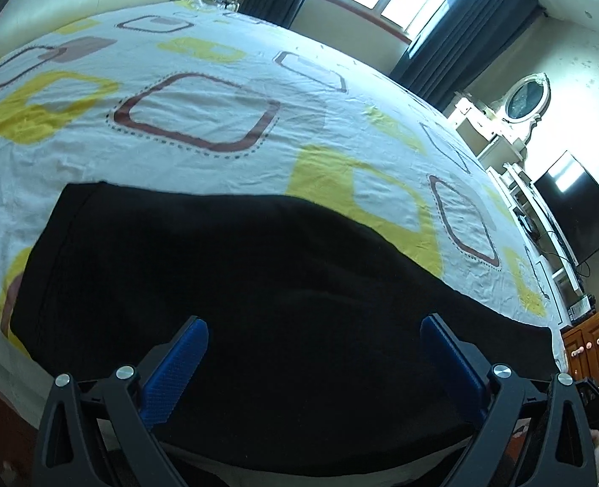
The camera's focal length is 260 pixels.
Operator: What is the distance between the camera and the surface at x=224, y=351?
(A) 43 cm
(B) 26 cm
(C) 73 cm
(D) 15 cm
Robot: D
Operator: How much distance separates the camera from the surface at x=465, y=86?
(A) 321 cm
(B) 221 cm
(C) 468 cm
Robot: B
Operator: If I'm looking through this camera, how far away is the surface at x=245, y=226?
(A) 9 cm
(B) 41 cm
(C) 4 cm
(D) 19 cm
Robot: D
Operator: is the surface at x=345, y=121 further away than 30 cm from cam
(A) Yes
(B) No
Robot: A
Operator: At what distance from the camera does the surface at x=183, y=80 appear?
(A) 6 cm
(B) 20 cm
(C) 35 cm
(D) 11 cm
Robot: C
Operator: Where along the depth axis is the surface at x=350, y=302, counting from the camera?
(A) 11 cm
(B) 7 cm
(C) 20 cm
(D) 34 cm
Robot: C
